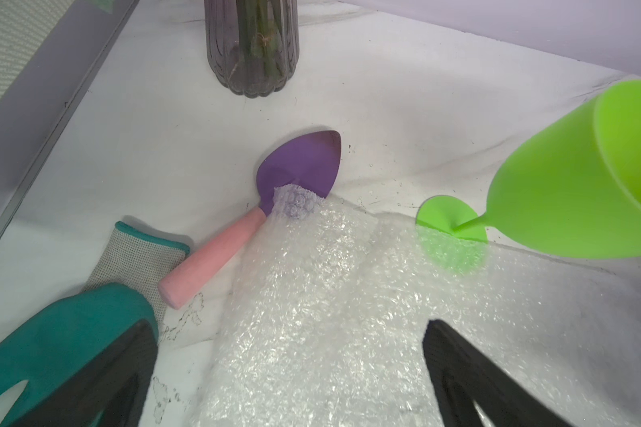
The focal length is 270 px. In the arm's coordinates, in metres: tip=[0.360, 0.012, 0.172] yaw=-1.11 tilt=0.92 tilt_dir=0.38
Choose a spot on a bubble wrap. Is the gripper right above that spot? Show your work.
Bubble wrap: pixel (341, 289)
Where the gripper would land: (275, 327)
Gap right in the picture ≈ 0.060 m
Gap up in the picture ≈ 0.029 m
Picture right, in the arm's axes = (cos(yaw), sin(yaw)) = (cos(-1.11), sin(-1.11)) = (0.445, -0.896)
Picture up, in the arm's axes = (-sin(yaw), cos(yaw)) = (0.896, 0.445)
Move = gap right × picture right + gap up × picture up = 0.060 × (0.445, -0.896) + 0.029 × (0.896, 0.445) = (0.053, -0.041) m
New position = tip + move = (0.360, 0.012) + (0.053, -0.041) = (0.413, -0.029) m
Distance to move = √(0.053² + (-0.041)²) = 0.067 m
Lined up (within 0.02 m)? 0.067 ≥ 0.02, so no
